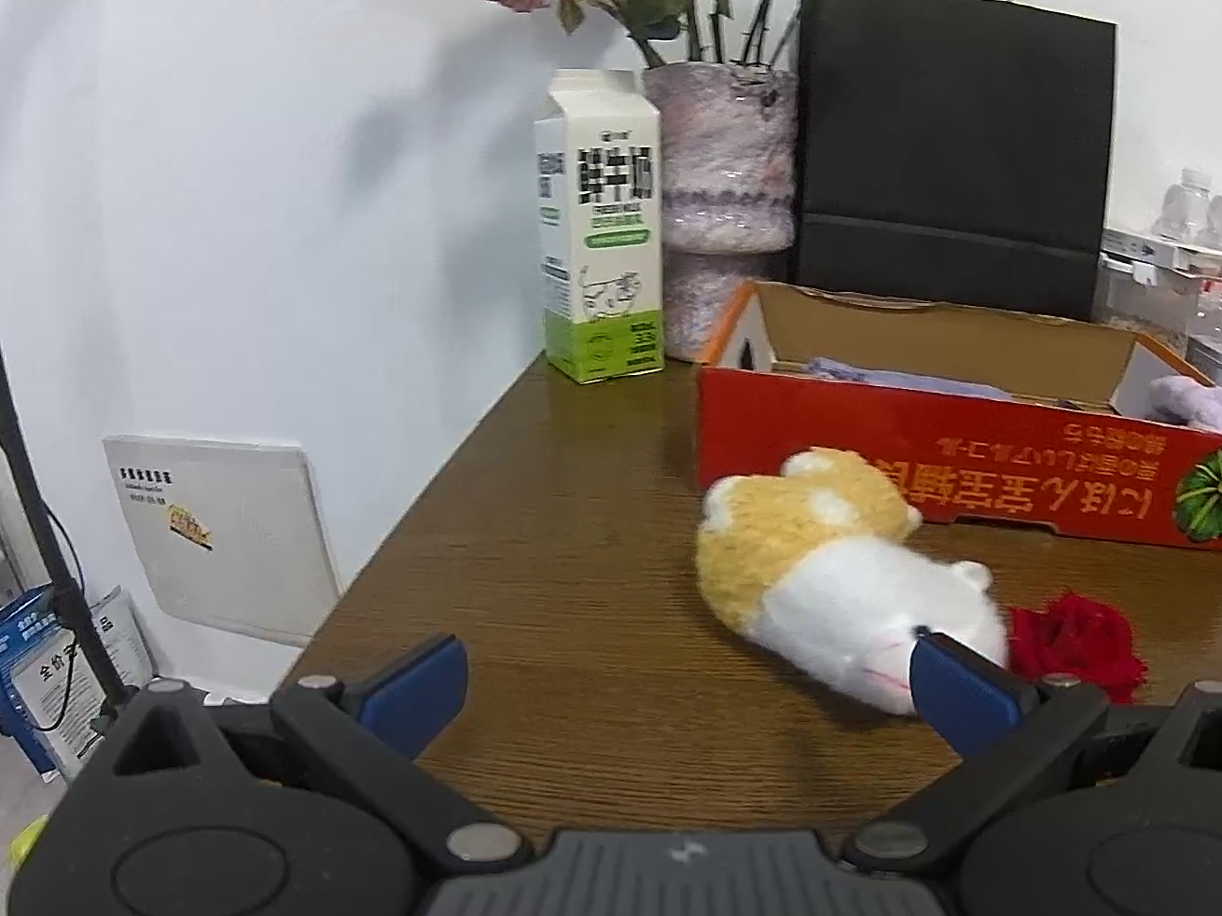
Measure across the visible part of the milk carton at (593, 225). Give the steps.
Real size: about 8.8 cm
Endpoints: (540, 226), (660, 225)
Apparent size = sqrt((660 - 540)^2 + (226 - 225)^2) = 120 px
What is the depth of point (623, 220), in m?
0.472
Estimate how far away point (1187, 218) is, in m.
0.536
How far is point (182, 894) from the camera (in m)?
0.041
